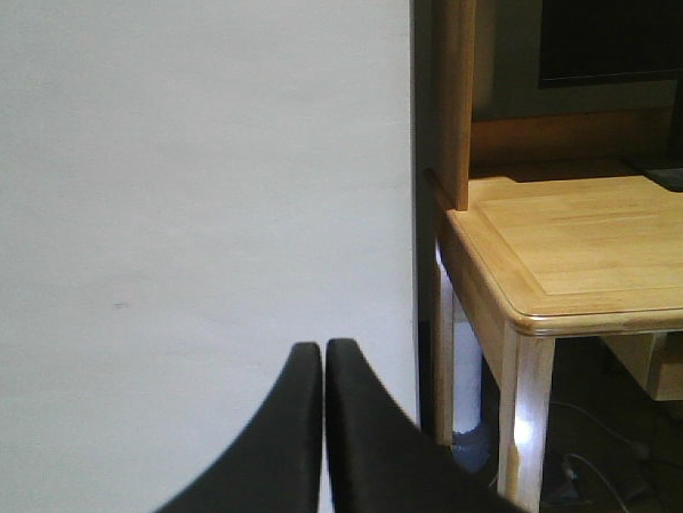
Report the depth value at point (239, 360). In centimeters, please. Return JSON.
Answer: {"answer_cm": 91.3}
What's the range from the camera to point (138, 53) in centimeters? Return JSON.
Answer: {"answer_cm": 71.6}
What distance is point (177, 430) from the camera at in centimeters? Return JSON.
Answer: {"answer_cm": 97.2}
From where this photo was taken, how far away is point (24, 230) in centimeters? Return JSON.
Answer: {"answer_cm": 81.3}
Which one is less deep in the scene, point (449, 38) or point (78, 462)? Return JSON.
Answer: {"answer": "point (449, 38)"}
